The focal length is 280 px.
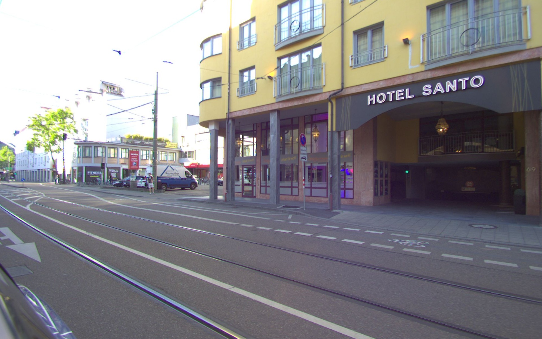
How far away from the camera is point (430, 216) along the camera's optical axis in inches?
398

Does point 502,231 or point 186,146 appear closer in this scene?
point 502,231

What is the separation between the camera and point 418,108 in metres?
15.2

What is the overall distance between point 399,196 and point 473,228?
14.2 metres

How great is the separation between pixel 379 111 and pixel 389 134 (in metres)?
5.84

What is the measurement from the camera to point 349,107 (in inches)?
482

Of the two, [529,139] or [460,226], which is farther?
[529,139]

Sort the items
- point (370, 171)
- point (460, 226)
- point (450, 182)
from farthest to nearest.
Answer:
1. point (450, 182)
2. point (370, 171)
3. point (460, 226)

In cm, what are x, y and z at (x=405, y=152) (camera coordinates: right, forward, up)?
(845, 1713, 91)

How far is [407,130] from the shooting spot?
56.0 ft

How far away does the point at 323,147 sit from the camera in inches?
639

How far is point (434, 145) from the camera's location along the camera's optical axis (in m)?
16.0

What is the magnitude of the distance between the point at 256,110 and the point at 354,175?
732 cm

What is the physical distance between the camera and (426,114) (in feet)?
52.7

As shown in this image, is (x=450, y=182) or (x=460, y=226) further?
(x=450, y=182)

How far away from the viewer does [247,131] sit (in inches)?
792

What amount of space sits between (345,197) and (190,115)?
47.9 m

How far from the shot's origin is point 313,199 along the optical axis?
16449 mm

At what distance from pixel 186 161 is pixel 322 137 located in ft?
136

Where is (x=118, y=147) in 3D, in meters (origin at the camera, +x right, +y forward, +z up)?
(-23.99, 45.41, 3.24)

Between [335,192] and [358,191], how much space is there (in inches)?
109

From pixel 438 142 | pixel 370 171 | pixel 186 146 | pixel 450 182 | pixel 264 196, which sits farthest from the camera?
pixel 186 146

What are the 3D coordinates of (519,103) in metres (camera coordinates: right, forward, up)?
(7.77, 8.66, 1.95)
